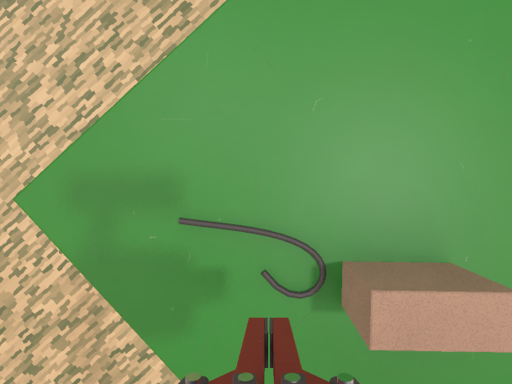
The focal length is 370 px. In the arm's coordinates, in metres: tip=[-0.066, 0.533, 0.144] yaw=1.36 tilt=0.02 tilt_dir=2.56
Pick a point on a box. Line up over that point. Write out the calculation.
Box: at (430, 307)
Going straight down, the gripper lands at: (267, 269)
Error right in the image ≈ 0.088 m
Error up in the image ≈ -0.004 m
Image right, in the arm's axes = (cos(yaw), sin(yaw)) = (cos(1.36), sin(1.36)) = (0.209, 0.978)
Image up, in the arm's axes = (-sin(yaw), cos(yaw)) = (-0.978, 0.209)
Move = error right · image right + error up · image up = 0.088 · (0.209, 0.978) + (-0.004) · (-0.978, 0.209) = (0.022, 0.085) m
New position = tip + move = (-0.066, 0.533) + (0.022, 0.085) = (-0.044, 0.618) m
Distance to move = √(0.022² + 0.085²) = 0.088 m
Lined up to begin with (within 0.02 m)? 0.088 ≥ 0.02, so no
